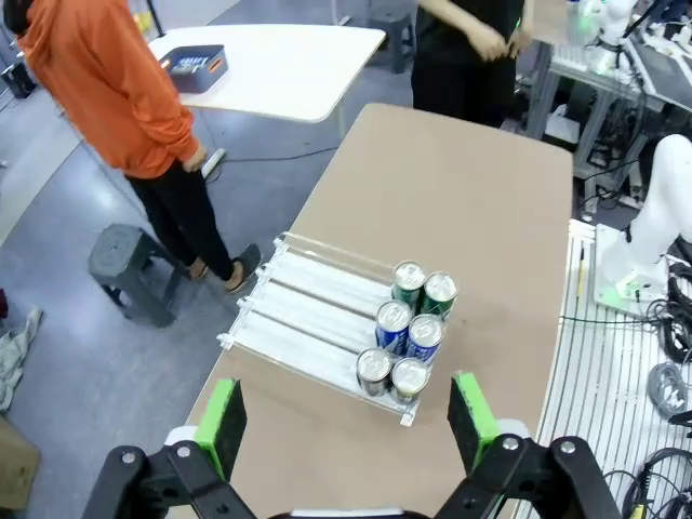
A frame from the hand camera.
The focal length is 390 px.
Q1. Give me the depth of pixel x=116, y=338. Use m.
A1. Around 1.704 m.

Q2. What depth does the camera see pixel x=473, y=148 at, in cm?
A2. 93.4 cm or so.

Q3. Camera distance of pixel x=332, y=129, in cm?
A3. It's about 238.4 cm away.

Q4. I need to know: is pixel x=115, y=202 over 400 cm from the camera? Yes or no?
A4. No

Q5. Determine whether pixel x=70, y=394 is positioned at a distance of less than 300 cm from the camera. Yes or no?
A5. Yes

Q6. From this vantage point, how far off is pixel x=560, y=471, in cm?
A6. 8.0 cm or so.

